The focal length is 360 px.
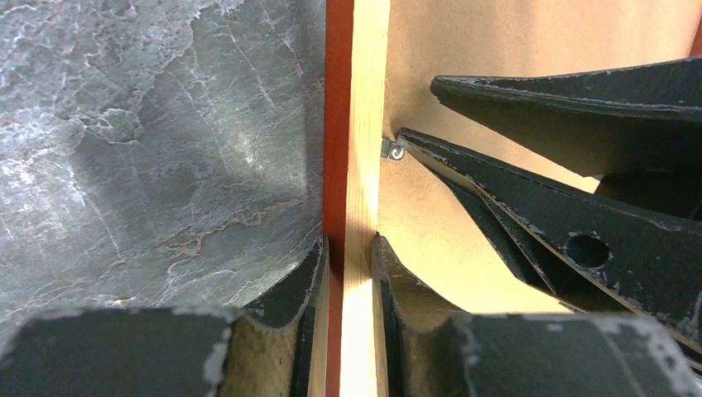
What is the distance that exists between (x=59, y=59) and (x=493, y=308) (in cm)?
22.4

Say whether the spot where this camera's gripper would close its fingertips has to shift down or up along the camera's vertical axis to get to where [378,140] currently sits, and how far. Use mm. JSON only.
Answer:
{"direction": "up", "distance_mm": 40}

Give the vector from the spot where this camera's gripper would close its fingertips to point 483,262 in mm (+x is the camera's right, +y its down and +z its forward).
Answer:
(73, 16, 50)

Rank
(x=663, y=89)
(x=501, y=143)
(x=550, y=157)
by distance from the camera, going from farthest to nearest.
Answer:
(x=501, y=143) → (x=550, y=157) → (x=663, y=89)

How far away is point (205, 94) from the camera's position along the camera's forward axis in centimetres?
11.3

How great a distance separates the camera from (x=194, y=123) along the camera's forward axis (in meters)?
0.113

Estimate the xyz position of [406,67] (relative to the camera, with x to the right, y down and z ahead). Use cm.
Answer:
(1.9, -5.3, 14.2)

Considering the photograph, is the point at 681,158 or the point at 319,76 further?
the point at 319,76

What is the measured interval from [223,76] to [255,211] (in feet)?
0.156

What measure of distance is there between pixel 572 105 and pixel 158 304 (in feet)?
0.480

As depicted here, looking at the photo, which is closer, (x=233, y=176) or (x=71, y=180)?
(x=71, y=180)

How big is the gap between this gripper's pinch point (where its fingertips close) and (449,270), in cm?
6.7

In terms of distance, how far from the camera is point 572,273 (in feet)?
0.389

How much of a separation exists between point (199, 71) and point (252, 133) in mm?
25

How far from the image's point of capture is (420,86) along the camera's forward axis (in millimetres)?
148

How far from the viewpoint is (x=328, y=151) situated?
13.7cm

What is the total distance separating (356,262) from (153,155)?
3.14 inches

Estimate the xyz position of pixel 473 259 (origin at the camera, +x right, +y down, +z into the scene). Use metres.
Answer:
(0.064, 0.032, 0.195)

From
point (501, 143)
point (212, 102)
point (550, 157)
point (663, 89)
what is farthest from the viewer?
point (501, 143)

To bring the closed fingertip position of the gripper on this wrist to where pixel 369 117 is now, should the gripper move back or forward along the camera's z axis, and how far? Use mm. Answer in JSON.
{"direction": "back", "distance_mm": 24}

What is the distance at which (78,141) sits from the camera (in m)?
0.098

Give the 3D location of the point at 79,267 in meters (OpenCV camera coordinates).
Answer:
(-0.083, 0.020, 0.107)

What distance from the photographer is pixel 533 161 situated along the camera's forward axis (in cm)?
20.1

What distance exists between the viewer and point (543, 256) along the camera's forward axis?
12.3cm

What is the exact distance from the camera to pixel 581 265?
0.281 feet

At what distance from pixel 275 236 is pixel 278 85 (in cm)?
5.7

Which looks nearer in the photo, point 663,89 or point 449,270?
point 663,89
